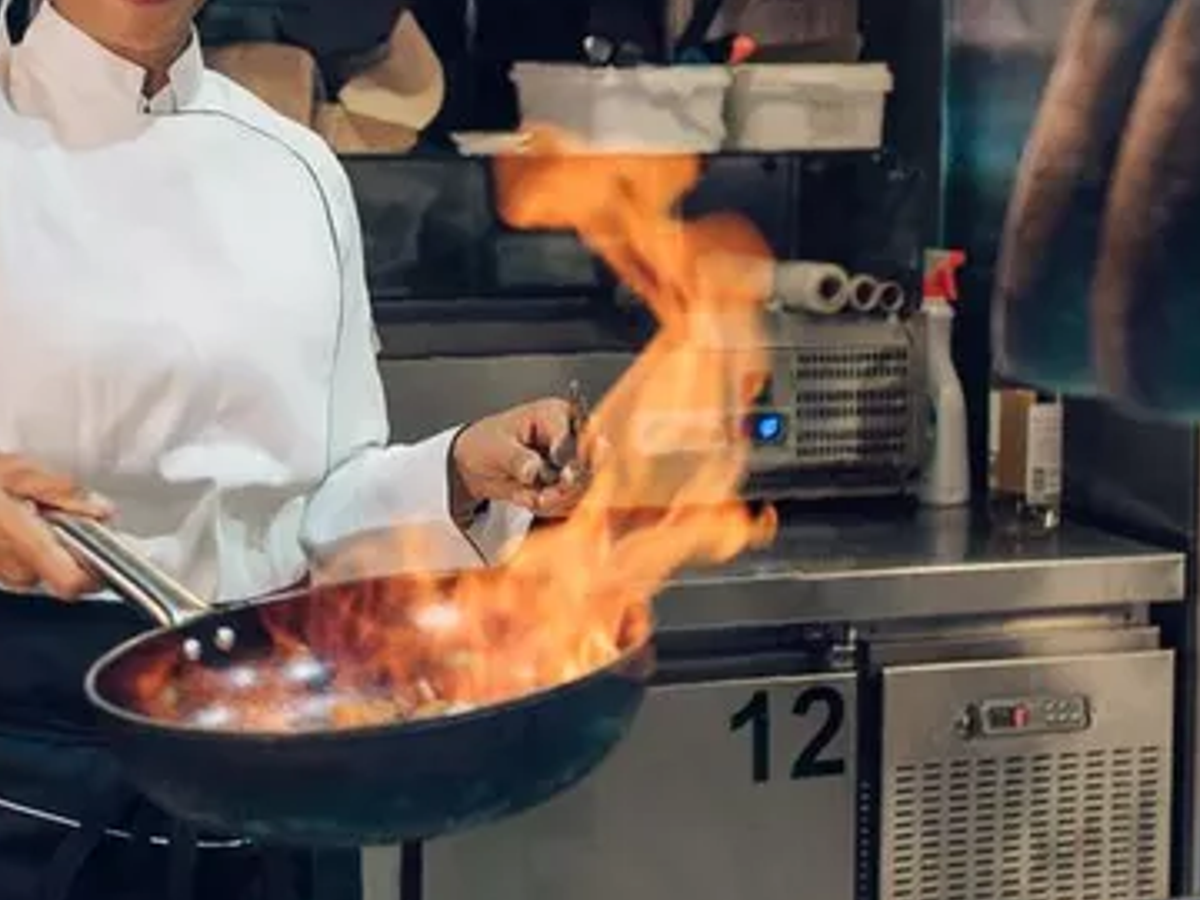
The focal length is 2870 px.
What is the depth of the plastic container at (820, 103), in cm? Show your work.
Edge pixels: (726, 100), (888, 100)
True size ~ 25.9 cm
Size in pixels = 888 - 726 = 162 px
Distance from the camera = focal length * true size / size in pixels = 2870 * 25.9 / 162 = 458.8 cm
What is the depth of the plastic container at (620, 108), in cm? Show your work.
Edge pixels: (517, 101), (726, 111)
True size ~ 32.8 cm
Size in pixels = sqrt((726 - 517)**2 + (111 - 101)**2) = 209 px
Distance from the camera = focal length * true size / size in pixels = 2870 * 32.8 / 209 = 450.4 cm
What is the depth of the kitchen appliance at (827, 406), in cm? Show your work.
Edge pixels: (838, 316), (838, 498)
True size ~ 27.3 cm
Size in pixels = 498 - 316 = 182 px
Distance from the camera = focal length * true size / size in pixels = 2870 * 27.3 / 182 = 430.5 cm
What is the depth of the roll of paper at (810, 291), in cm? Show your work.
Edge pixels: (771, 283), (850, 291)
True size ~ 12.2 cm
Size in pixels = sqrt((850 - 771)**2 + (291 - 283)**2) = 79 px
Distance from the camera = focal length * true size / size in pixels = 2870 * 12.2 / 79 = 443.2 cm
